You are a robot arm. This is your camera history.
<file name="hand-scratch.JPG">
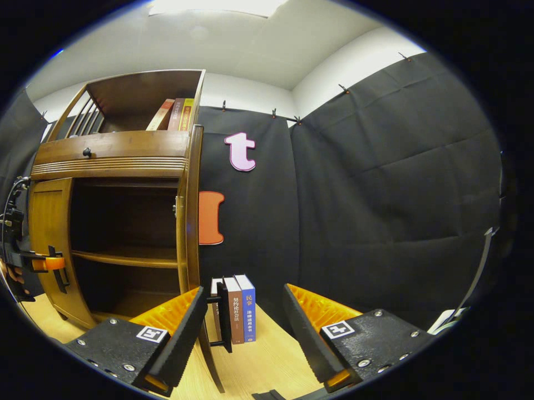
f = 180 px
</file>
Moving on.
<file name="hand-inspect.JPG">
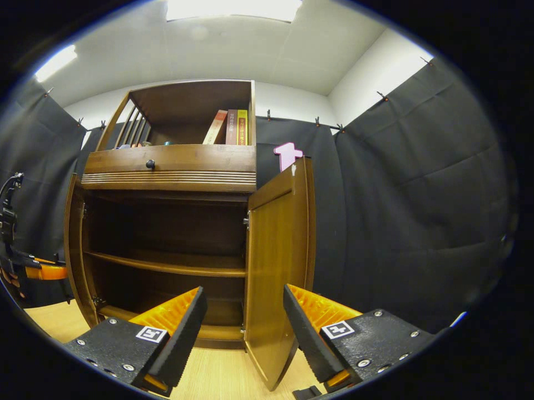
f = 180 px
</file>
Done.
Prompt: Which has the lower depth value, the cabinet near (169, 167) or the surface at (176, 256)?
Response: the cabinet near (169, 167)

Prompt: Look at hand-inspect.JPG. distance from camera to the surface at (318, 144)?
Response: 122.0 cm

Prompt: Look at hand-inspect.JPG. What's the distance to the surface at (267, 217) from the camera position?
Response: 32.8 cm

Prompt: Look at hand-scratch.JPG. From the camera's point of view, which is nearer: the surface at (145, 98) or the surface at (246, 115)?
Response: the surface at (145, 98)

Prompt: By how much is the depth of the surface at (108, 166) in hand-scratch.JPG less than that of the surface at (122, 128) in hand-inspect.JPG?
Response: 23.5 cm

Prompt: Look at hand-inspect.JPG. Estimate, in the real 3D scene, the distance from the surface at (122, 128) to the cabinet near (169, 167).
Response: 48.0 cm

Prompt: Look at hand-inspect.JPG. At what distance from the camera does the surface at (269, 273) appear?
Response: 28.8 cm

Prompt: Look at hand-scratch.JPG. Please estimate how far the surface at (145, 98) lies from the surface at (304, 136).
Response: 109.0 cm

